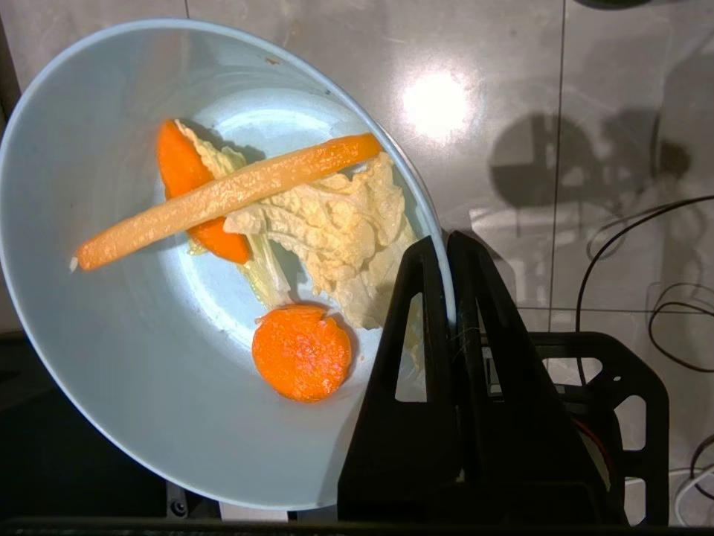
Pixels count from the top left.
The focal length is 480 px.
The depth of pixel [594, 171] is 72 cm.
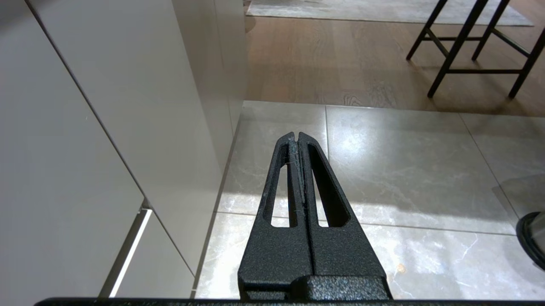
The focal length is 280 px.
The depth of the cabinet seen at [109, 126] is 31 cm.
